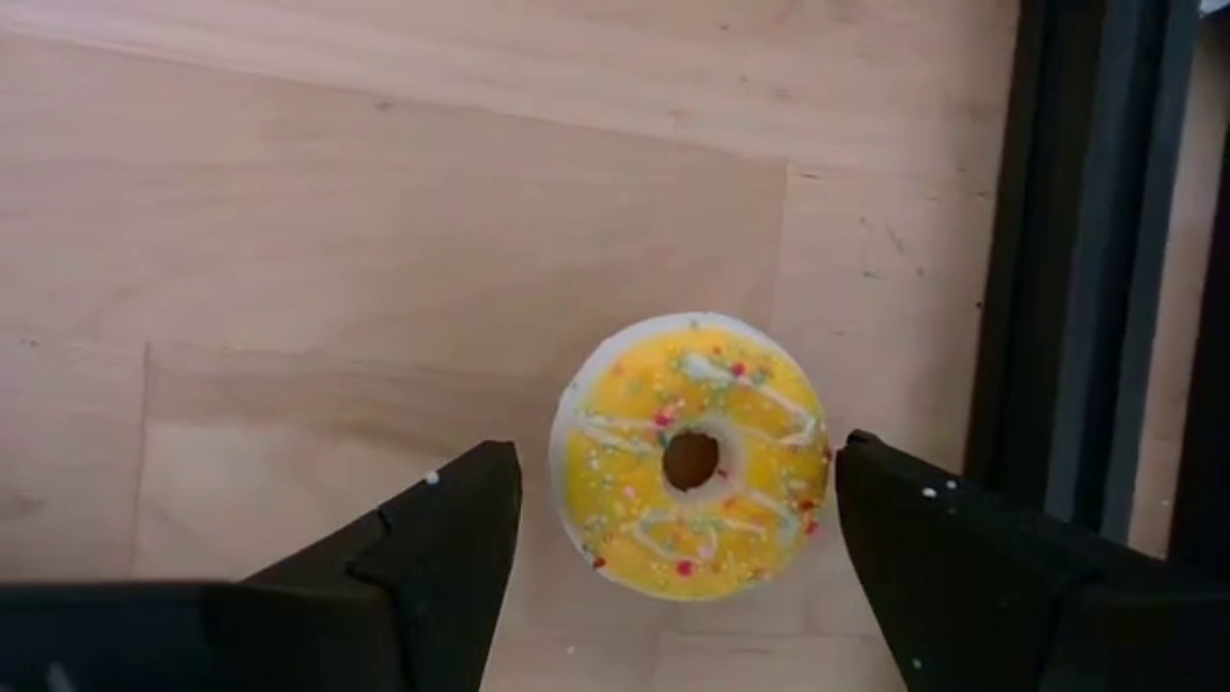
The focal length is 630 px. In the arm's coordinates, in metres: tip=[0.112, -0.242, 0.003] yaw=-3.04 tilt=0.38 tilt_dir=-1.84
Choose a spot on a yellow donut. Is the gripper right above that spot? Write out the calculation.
Yellow donut: at (688, 396)
Where the gripper would land: (678, 455)
Error right in the image ~ -0.001 m
Error up in the image ~ 0.011 m
Image right, in the arm's axes = (cos(yaw), sin(yaw)) = (cos(-3.04), sin(-3.04)) = (-0.995, -0.101)
Image up, in the arm's axes = (-sin(yaw), cos(yaw)) = (0.101, -0.995)
Move = error right * image right + error up * image up = -0.001 * (-0.995, -0.101) + 0.011 * (0.101, -0.995) = (0.002, -0.011) m
Goal = tip + move = (0.112, -0.242) + (0.002, -0.011) = (0.114, -0.253) m
Distance to move = sqrt(0.002**2 + (-0.011)**2) = 0.011 m
Lined up (within 0.02 m)? 0.011 < 0.02, so yes
